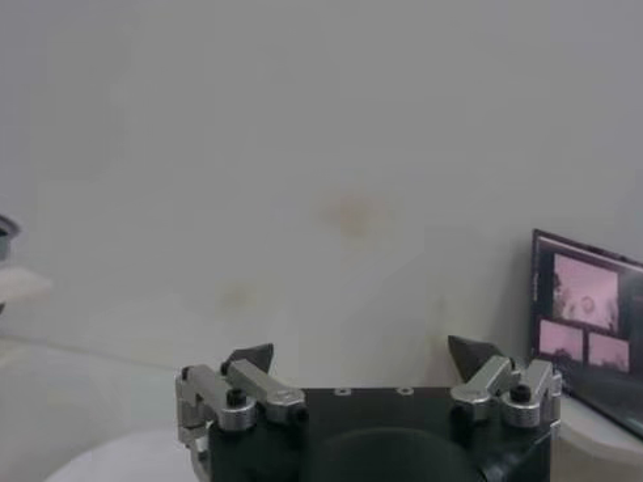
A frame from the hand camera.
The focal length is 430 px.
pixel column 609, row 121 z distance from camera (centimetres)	82
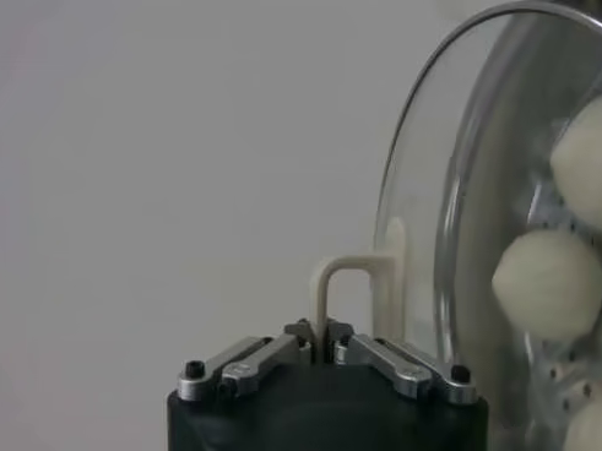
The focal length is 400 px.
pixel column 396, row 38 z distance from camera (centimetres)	53
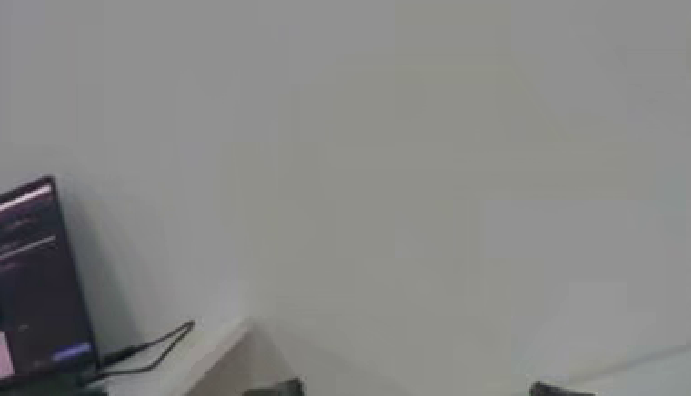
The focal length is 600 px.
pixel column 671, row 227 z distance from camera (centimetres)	64
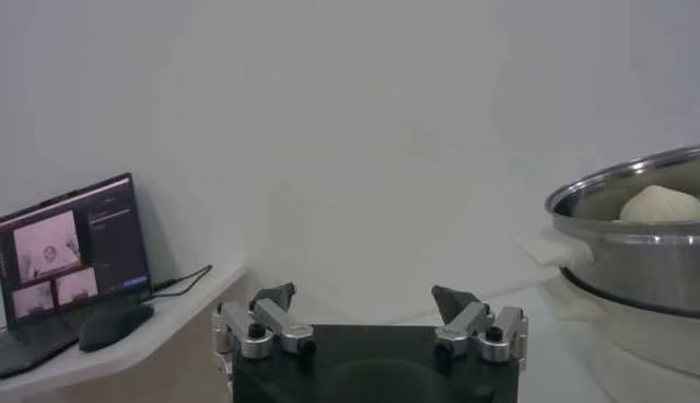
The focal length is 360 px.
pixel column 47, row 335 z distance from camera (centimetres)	60
